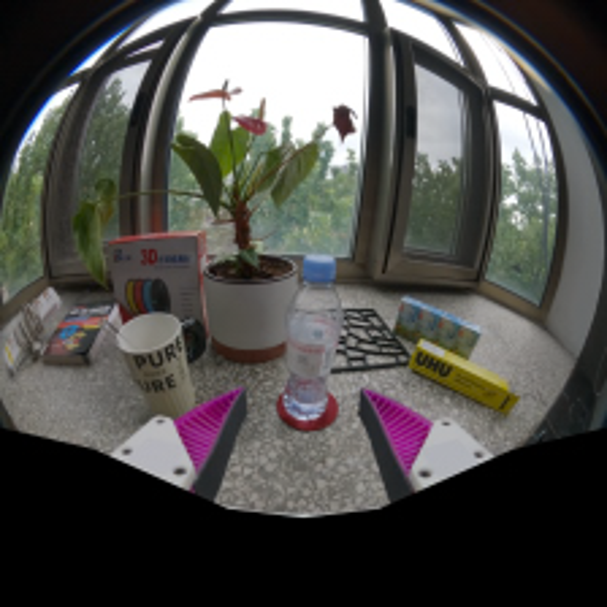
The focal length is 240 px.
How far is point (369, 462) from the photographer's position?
0.241m

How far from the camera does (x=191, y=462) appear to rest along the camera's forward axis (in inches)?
2.64

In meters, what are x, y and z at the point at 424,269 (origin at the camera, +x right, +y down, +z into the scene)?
(0.437, -0.120, 0.780)

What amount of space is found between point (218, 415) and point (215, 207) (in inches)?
12.06

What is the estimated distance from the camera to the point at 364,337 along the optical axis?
51.3 centimetres

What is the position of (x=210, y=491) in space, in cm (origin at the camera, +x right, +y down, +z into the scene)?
(-3.9, 7.9, 6.7)

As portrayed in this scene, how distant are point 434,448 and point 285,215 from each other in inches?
29.02

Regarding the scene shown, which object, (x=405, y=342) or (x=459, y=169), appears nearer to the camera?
(x=405, y=342)

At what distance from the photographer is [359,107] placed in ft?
1.871

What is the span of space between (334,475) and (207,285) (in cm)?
33.4

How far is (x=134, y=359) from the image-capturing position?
203mm

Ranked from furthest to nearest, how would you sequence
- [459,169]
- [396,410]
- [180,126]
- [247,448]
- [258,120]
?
[459,169] → [180,126] → [258,120] → [247,448] → [396,410]

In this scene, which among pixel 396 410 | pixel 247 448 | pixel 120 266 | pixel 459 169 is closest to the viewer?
pixel 396 410

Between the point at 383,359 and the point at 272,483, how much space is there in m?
0.320

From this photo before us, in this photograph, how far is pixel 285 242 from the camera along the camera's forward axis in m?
0.761

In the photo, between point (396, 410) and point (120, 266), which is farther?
point (120, 266)

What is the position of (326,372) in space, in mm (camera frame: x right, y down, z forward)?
(26, 80, 262)

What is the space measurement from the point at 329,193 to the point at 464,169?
63.7 cm

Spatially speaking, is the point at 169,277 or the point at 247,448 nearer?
the point at 247,448

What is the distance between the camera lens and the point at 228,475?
209 millimetres

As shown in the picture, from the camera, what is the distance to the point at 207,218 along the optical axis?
2.141ft

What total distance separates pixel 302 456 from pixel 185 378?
0.177 m

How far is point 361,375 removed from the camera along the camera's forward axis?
0.400m
